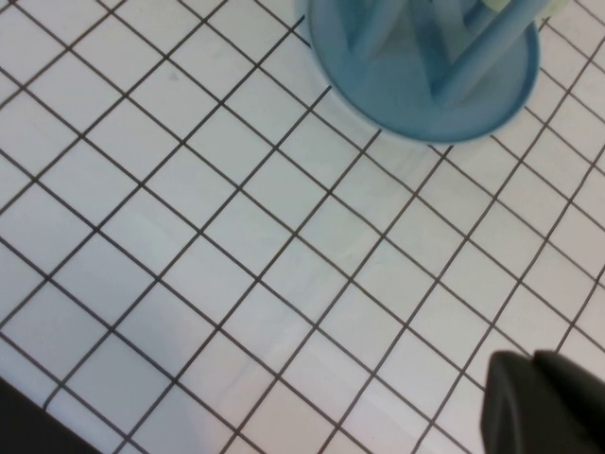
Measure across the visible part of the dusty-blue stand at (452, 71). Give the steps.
Actual size ≈ 17.1 cm
Edges: (324, 71), (537, 71)
Size in the image = 537 - 324 = 213 px
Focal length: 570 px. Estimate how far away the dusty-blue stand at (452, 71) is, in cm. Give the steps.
Depth = focal length × actual size / size in the image = 570 × 17.1 / 213 = 45.8 cm
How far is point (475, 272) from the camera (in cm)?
40.7
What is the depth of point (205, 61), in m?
0.40
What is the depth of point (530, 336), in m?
0.41
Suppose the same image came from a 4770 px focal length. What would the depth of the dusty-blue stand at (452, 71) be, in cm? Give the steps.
Depth = focal length × actual size / size in the image = 4770 × 17.1 / 213 = 382.9 cm
